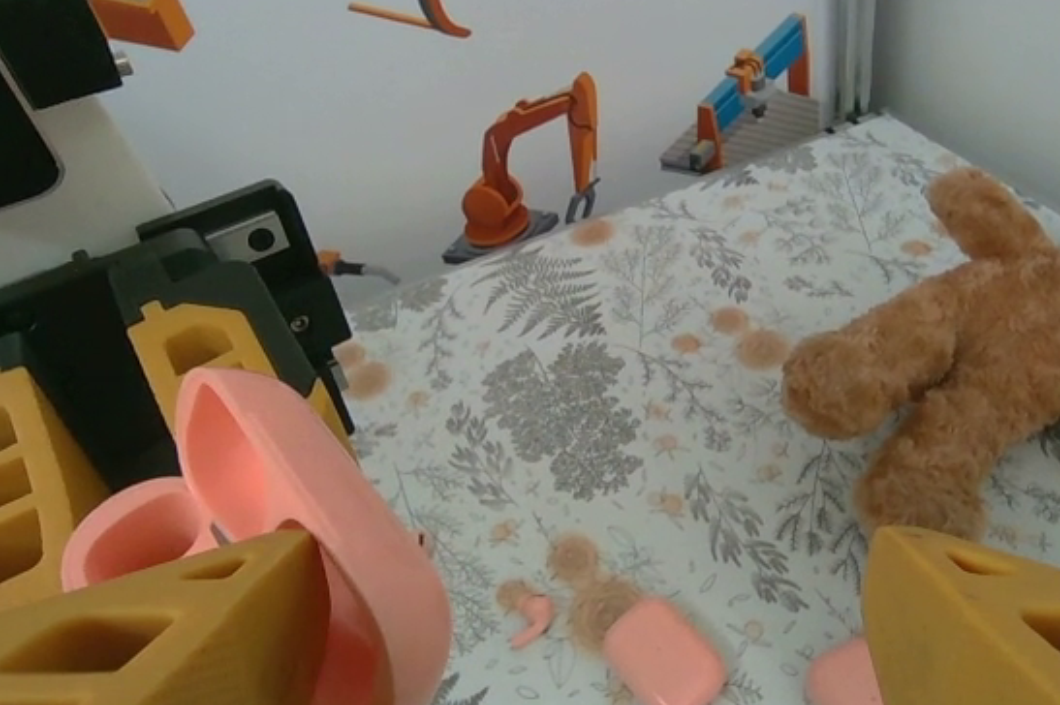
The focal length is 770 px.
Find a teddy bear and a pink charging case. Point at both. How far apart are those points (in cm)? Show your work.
Teddy bear: at (1035, 336), depth ≈ 41.9 cm
Pink charging case: at (659, 655), depth ≈ 37.5 cm
Difference in the image plane ≈ 26.2 cm
Depth difference = 41.9 - 37.5 = 4.4 cm
Total distance = √(difference in the image plane² + depth difference²) = √(26.2² + 4.4²) = 26.6 cm
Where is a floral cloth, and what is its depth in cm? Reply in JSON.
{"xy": [578, 380], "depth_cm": 56.2}
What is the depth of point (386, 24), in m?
0.634
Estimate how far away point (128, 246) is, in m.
0.162
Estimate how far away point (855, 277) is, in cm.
59.0
